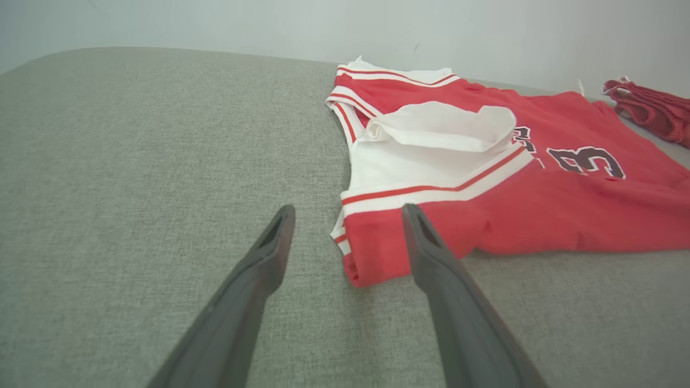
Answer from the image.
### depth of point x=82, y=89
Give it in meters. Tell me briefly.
Estimated at 0.235m.

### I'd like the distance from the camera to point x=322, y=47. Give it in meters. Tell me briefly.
0.509m.

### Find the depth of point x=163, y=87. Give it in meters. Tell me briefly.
Roughly 0.245m from the viewpoint.

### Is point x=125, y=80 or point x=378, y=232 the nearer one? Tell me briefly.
That would be point x=378, y=232.

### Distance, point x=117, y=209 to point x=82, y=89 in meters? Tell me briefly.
It comes to 0.180m.

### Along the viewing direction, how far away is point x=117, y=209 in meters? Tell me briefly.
Maybe 0.151m.

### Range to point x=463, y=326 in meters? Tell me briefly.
That's 0.065m.

